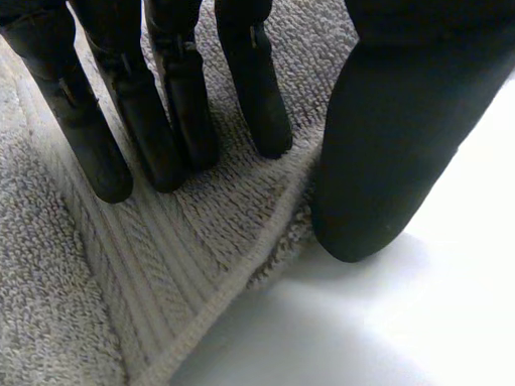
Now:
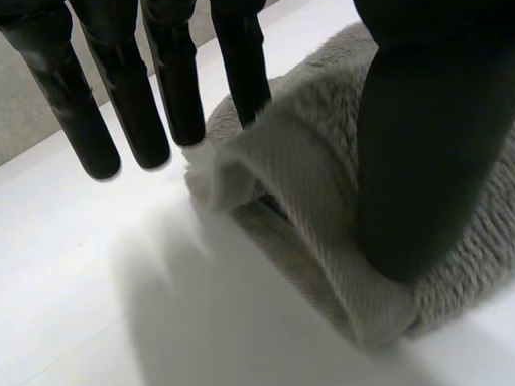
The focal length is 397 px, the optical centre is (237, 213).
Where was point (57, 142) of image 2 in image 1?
out of view
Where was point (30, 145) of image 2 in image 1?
out of view
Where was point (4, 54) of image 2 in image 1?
out of view
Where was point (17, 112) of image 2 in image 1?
out of view
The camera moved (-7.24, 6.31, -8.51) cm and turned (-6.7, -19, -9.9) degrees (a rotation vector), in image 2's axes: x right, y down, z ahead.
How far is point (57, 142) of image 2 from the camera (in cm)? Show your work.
Same point in image 1: out of view, so can't triangulate
Depth ≈ 57.5 cm
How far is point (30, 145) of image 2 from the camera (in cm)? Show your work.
Same point in image 1: out of view, so can't triangulate
Depth ≈ 63.2 cm
